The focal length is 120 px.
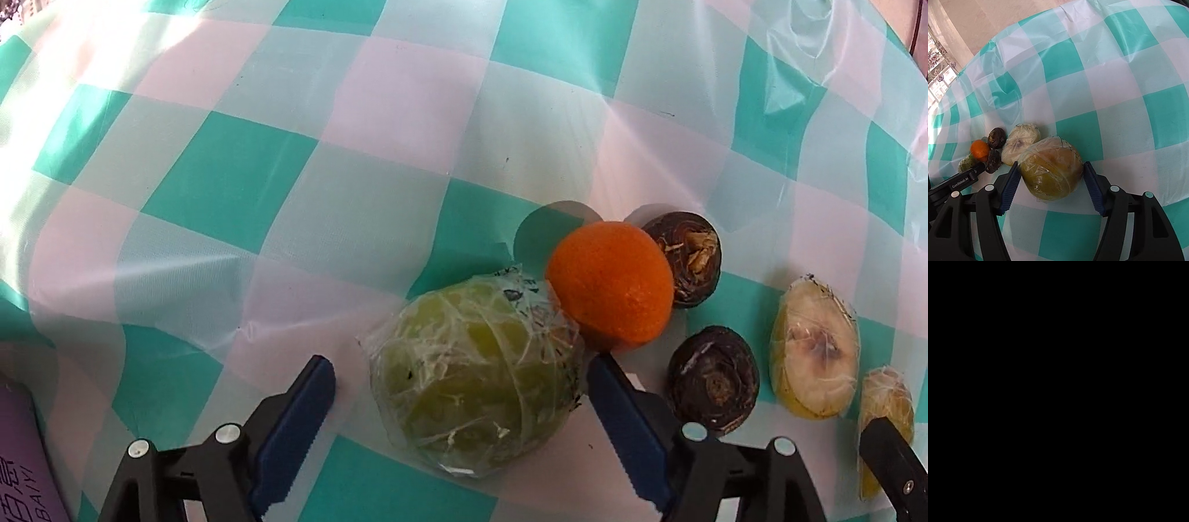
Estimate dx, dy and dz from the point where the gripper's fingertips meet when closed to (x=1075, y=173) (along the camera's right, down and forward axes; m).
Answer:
(0.020, -0.003, -0.029)

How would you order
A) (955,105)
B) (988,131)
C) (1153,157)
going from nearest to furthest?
(1153,157), (988,131), (955,105)

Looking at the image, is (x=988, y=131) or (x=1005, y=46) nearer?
(x=1005, y=46)

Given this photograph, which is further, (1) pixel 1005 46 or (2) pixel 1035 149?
(1) pixel 1005 46

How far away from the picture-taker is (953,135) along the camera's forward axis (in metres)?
0.254

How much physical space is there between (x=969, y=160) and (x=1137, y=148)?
0.262 m

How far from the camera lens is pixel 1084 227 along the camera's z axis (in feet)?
0.283

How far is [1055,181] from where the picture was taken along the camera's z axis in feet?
0.301

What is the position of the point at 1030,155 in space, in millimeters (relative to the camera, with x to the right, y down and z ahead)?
(-24, 21, 102)

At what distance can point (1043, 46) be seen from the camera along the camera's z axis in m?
0.150

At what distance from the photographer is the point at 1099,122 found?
0.439 feet

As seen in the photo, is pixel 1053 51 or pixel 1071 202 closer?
pixel 1071 202

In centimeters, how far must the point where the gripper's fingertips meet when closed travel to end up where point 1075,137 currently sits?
4.4

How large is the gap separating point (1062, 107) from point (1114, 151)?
85mm

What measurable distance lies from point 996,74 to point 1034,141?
14.2 cm

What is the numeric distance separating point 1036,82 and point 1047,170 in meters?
0.135

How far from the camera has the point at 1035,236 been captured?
3.66 inches

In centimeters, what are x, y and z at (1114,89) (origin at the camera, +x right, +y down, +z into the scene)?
(6.5, -4.7, 12.5)

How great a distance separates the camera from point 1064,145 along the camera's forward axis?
0.109 meters

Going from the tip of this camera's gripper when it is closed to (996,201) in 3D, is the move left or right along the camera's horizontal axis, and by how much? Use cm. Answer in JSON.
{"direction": "left", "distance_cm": 3.4}

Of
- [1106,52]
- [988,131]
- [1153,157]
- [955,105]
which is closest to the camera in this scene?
[1153,157]

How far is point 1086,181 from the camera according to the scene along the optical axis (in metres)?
0.103

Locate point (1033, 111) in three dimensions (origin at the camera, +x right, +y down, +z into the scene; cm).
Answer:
(-3.9, -2.9, 18.7)

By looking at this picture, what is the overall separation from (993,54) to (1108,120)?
0.206 m

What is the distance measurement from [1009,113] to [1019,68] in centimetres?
8.2

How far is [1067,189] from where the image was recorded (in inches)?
3.75

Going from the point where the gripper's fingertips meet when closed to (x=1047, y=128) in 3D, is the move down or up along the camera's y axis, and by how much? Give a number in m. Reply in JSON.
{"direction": "up", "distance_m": 0.041}
